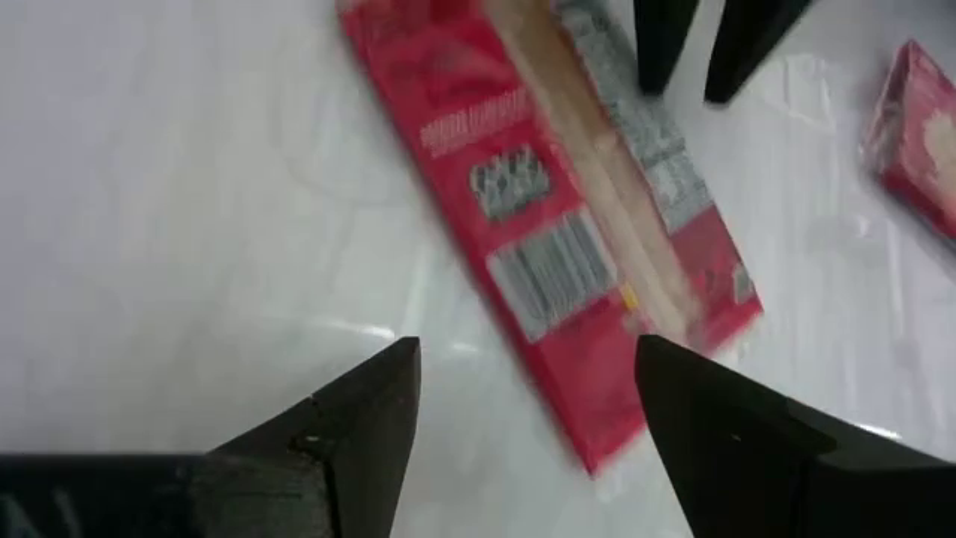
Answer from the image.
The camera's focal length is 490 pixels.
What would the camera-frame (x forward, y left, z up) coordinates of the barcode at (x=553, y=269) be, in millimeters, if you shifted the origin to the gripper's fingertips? (41, -12, 19)
